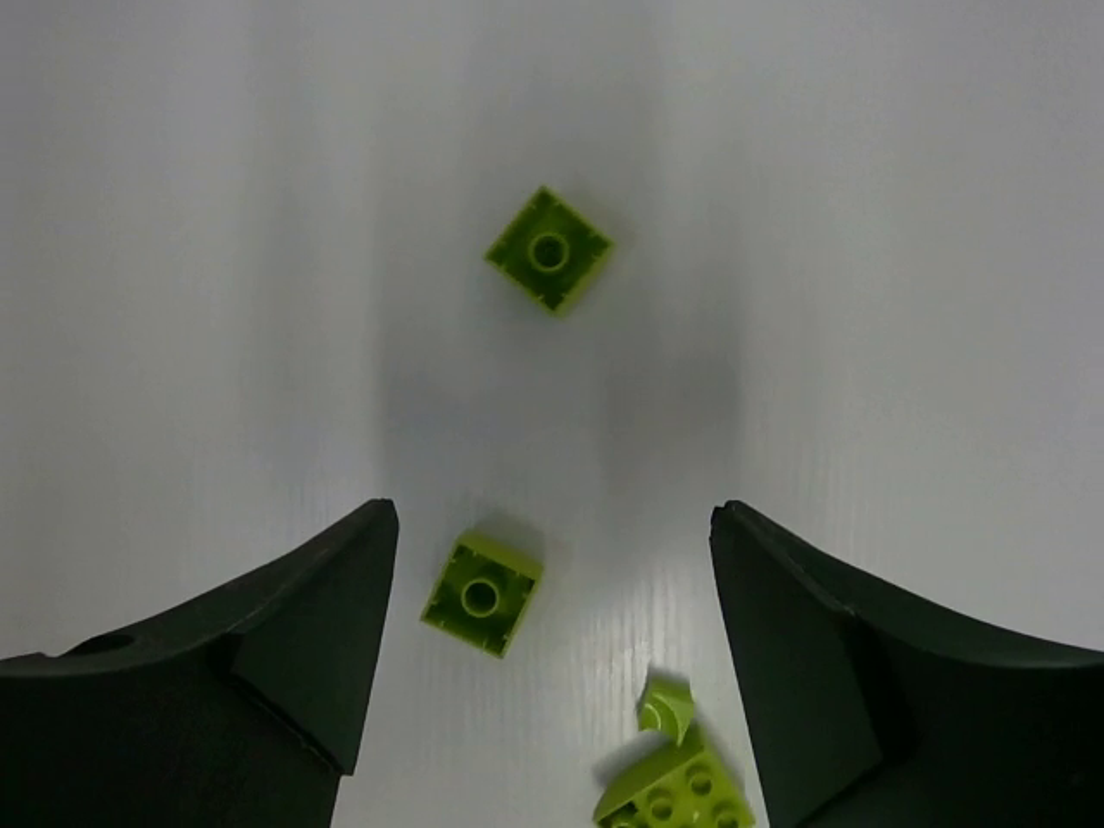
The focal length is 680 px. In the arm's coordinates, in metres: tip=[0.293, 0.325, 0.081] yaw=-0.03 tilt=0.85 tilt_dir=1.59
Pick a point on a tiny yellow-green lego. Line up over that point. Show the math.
Tiny yellow-green lego: at (668, 702)
Spot straight below the gripper: (569, 478)
Error right in the image ≈ 0.035 m
Error up in the image ≈ -0.079 m
Image right, in the arm's axes = (cos(yaw), sin(yaw)) = (cos(-0.03), sin(-0.03)) = (1.000, -0.030)
Image up, in the arm's axes = (-sin(yaw), cos(yaw)) = (0.030, 1.000)
Move = error right * image right + error up * image up = 0.035 * (1.000, -0.030) + (-0.079) * (0.030, 1.000) = (0.033, -0.080) m
Target = tip + move = (0.293, 0.325) + (0.033, -0.080) = (0.326, 0.245) m
Distance to move = sqrt(0.033^2 + (-0.080)^2) = 0.087 m
Lined up before the move (within 0.02 m)? 0.087 >= 0.02, so no
